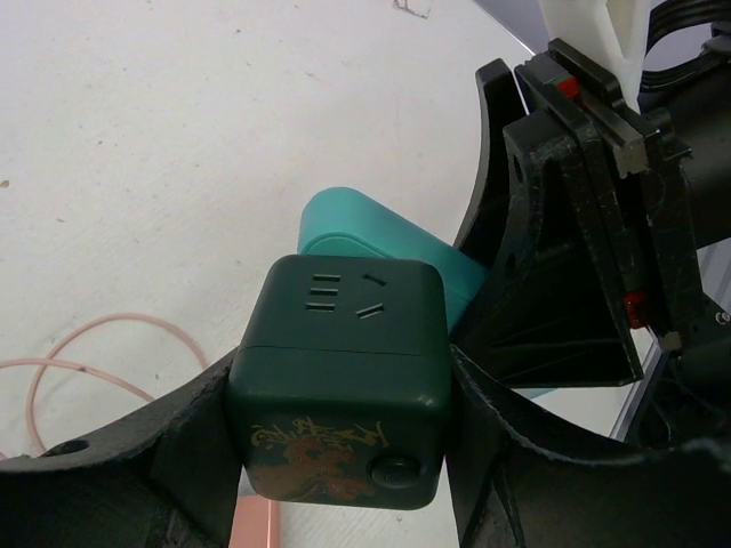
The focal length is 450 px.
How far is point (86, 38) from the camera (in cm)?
38.1
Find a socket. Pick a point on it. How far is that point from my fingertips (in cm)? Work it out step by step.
Where the fingertips would meet: pixel (348, 351), depth ≈ 14.8 cm
Socket: pixel (343, 308), depth ≈ 12.2 cm
Ahead = object depth - fingertip depth = 12.2 - 14.8 = -2.6 cm
Right of the fingertips ≈ 0.0 cm
Down from the fingertips ≈ -1.6 cm
Total distance = √(ahead² + right² + down²) = √((-2.6)² + 0.0² + (-1.6)²) = 3.1 cm
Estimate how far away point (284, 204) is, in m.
0.379
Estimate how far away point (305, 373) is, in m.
0.106
